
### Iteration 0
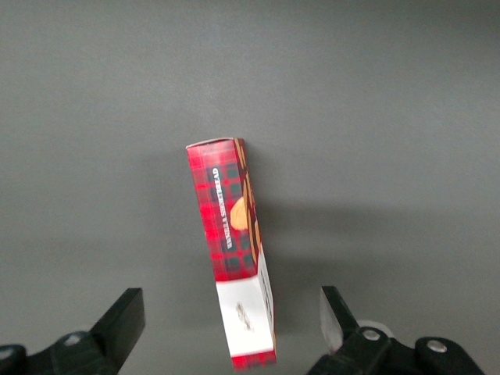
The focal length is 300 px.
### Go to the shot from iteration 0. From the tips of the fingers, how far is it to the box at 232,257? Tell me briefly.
0.104 m in a straight line.


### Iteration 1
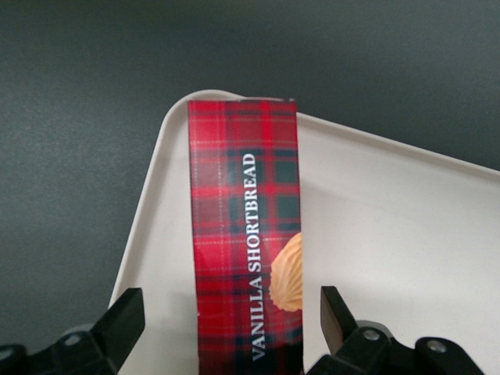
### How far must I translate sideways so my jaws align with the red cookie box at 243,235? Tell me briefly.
Looks like 0.009 m right.

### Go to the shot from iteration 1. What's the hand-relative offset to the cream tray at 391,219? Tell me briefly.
Approximately 0.115 m right, 0.021 m up and 0.064 m forward.

